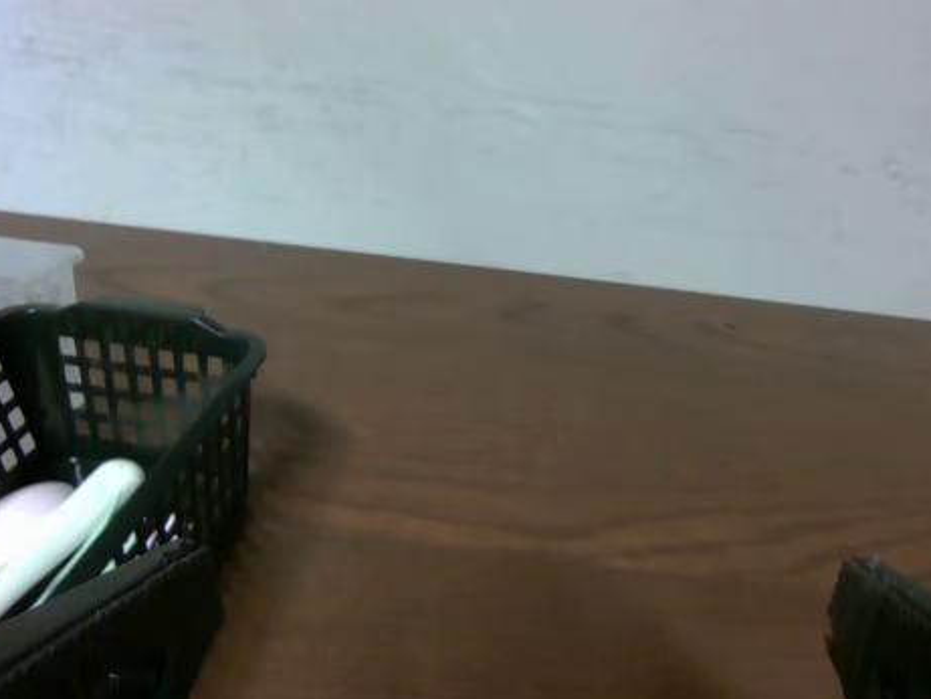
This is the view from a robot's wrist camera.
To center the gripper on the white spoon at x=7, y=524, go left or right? Left
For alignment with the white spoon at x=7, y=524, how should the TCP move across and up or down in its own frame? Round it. Left: 22 cm and down: 11 cm
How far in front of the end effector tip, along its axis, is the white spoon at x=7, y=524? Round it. 15 cm
